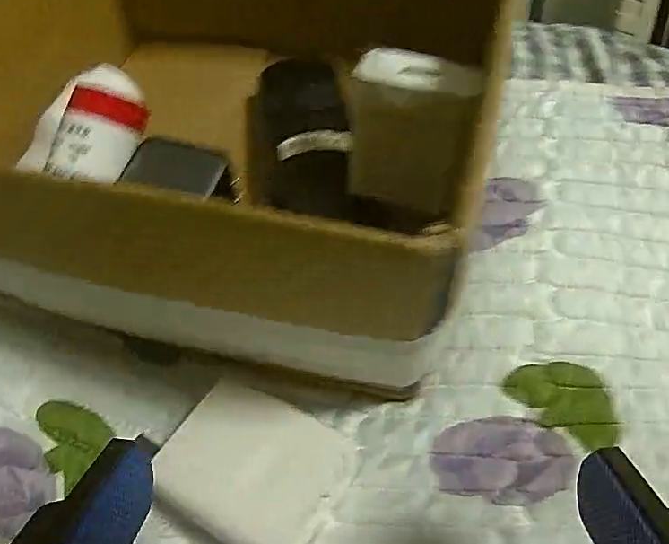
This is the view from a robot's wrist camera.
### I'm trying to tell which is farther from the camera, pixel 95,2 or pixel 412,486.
pixel 95,2

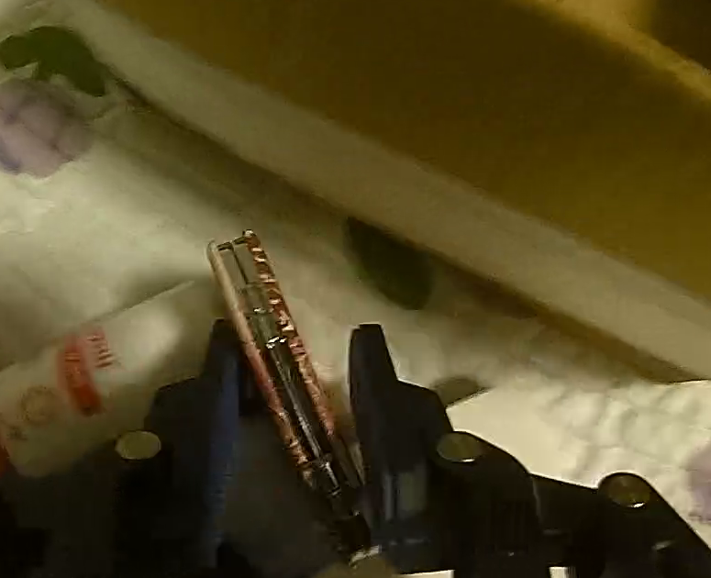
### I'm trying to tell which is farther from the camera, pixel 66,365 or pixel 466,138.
pixel 66,365

